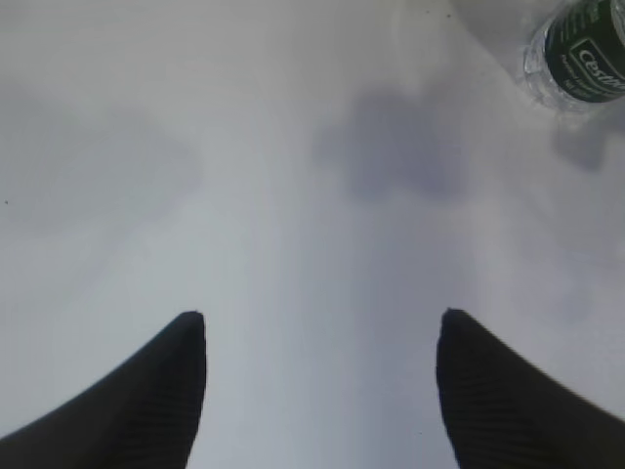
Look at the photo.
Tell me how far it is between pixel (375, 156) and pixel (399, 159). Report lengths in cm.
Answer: approx. 1.5 cm
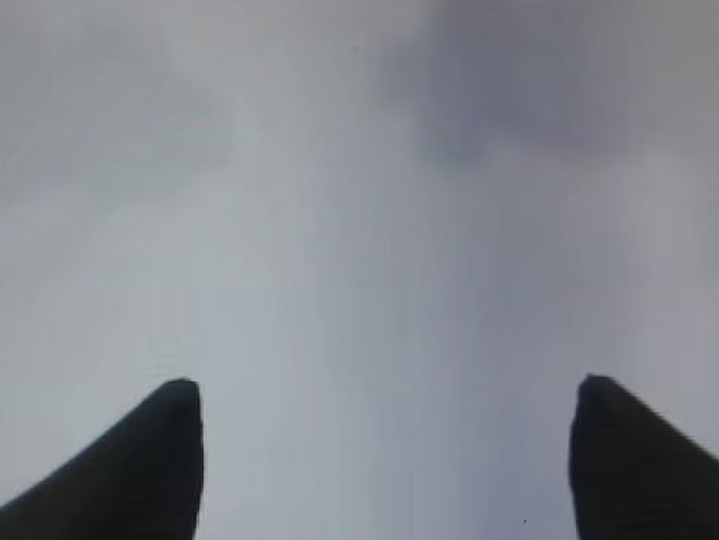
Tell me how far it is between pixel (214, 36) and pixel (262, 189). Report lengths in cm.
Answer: approx. 5.9 cm
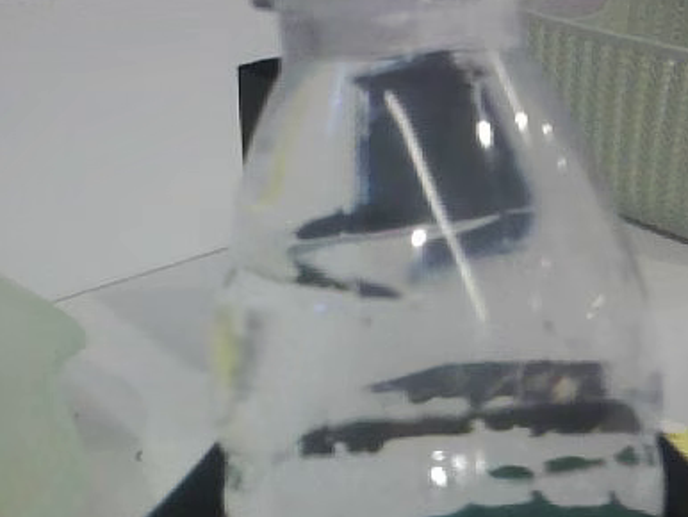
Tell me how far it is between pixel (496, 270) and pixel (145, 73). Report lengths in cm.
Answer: approx. 54.3 cm
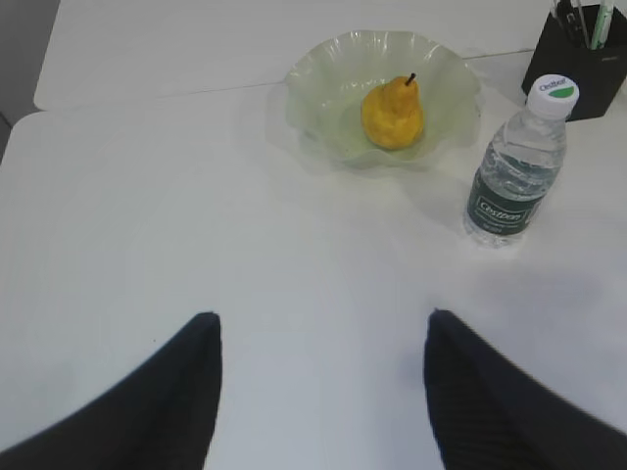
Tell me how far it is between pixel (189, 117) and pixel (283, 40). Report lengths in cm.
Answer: approx. 18.7 cm
